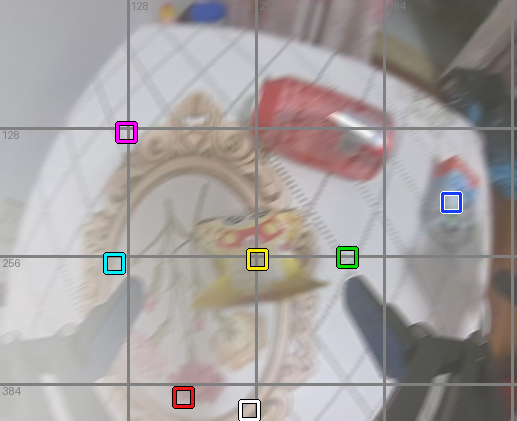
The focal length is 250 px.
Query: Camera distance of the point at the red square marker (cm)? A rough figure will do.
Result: About 16 cm.
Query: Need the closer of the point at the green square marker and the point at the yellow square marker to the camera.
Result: The point at the yellow square marker.
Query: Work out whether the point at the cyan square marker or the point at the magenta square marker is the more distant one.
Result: The point at the magenta square marker.
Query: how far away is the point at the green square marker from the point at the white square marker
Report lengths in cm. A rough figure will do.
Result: About 16 cm.
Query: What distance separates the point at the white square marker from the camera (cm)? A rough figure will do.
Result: About 16 cm.
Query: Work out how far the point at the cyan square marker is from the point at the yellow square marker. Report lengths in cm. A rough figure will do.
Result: About 13 cm.
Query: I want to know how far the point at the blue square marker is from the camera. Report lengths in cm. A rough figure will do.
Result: About 18 cm.
